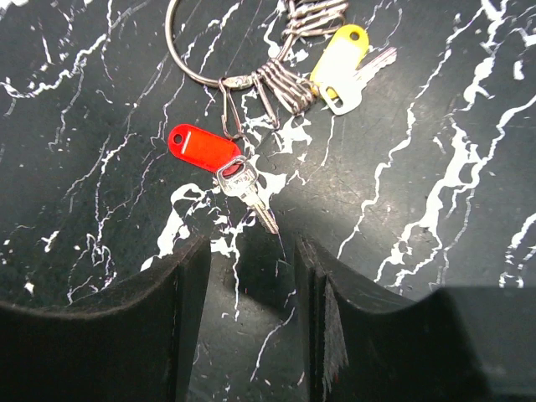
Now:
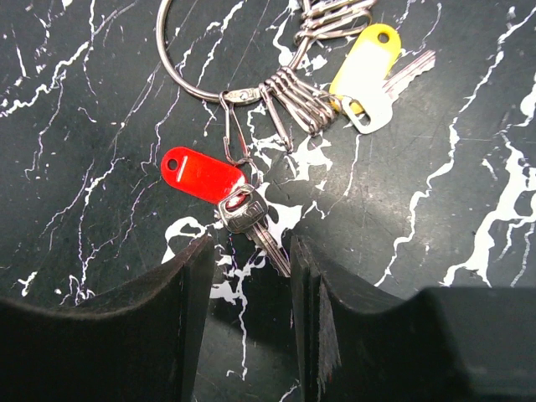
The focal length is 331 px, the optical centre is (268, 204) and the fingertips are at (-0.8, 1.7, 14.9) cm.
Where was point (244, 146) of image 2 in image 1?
[239, 124]
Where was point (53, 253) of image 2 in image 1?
[72, 215]
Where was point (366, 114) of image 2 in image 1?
[340, 99]
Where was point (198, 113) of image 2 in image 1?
[200, 96]
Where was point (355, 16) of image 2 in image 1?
[331, 17]
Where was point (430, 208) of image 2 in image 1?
[391, 176]
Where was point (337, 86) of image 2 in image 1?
[315, 75]
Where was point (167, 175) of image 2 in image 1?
[173, 148]
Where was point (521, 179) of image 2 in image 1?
[464, 153]
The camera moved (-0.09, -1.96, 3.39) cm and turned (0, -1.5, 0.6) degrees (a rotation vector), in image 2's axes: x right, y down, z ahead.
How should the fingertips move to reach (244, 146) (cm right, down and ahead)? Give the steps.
Same point in image 1: (239, 124)
Lens distortion: small
Corrected for the turn = (239, 124) rotated by (0, 1.5, -0.6) degrees = (247, 124)
Disparity in y = 124 - 146 = -22 px
Pixels from centre = 124 - 204 = -80 px
Depth = (focal length * move down - pixels from centre * move ahead) / disparity = (331 * (-1.96) - (-80) * 3.39) / (-22) = (-648.76 - (-271.2)) / (-22) = -377.56 / (-22) = 17.2 cm
Right of the camera = (x - centre x) * depth / focal length = (244 - 268) * 17.2 / 331 = -1.2 cm
Down from the camera = (y - centre y) * depth / focal length = (146 - 204) * 17.2 / 331 = -3.0 cm
Offset = (right, down, depth) - fingertips = (-1.2, -3.0, 17.2) - (-0.8, 1.7, 14.9) = (-0.4, -4.7, 2.3) cm
Between the fingers? no
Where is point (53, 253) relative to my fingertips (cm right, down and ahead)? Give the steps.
Same point in image 1: (72, 215)
Lens distortion: small
Corrected for the turn = (72, 215) rotated by (0, 1.5, -0.6) degrees = (84, 217)
Disparity in y = 217 - 253 = -36 px
Pixels from centre = 217 - 204 = 13 px
Depth = (focal length * move down - pixels from centre * move ahead) / disparity = (331 * (-1.96) - 13 * 3.39) / (-36) = (-648.76 - 44.07) / (-36) = -692.83 / (-36) = 19.2 cm
Right of the camera: about -12.7 cm
Down from the camera: about 2.9 cm
Offset = (right, down, depth) - fingertips = (-12.7, 2.9, 19.2) - (-0.8, 1.7, 14.9) = (-11.9, 1.2, 4.3) cm
Between the fingers? no
